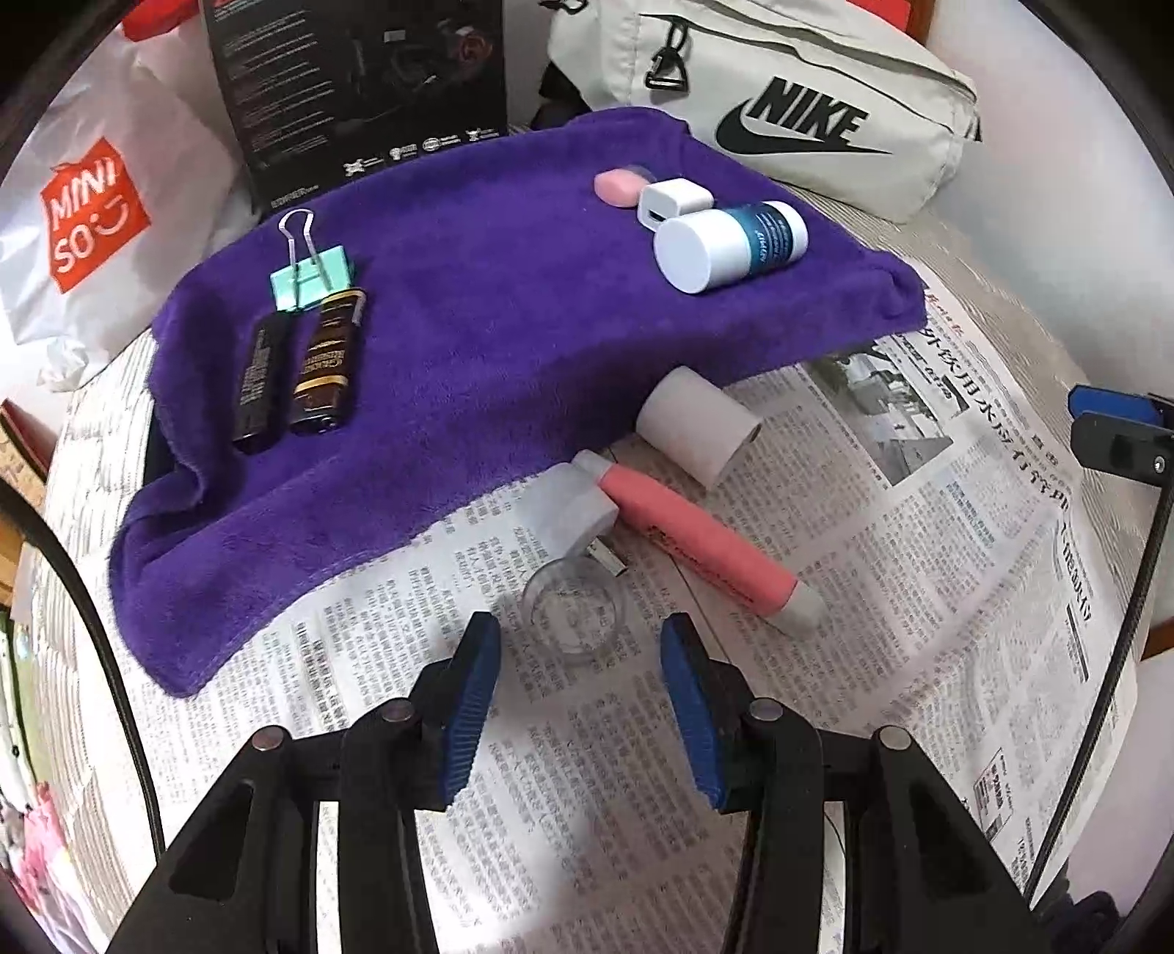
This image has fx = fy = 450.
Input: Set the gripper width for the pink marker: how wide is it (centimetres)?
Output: 1.6 cm
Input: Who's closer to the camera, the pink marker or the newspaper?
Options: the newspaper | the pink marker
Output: the pink marker
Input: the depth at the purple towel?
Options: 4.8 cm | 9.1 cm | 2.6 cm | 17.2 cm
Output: 17.2 cm
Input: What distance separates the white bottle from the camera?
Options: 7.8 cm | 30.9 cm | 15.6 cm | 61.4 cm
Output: 15.6 cm
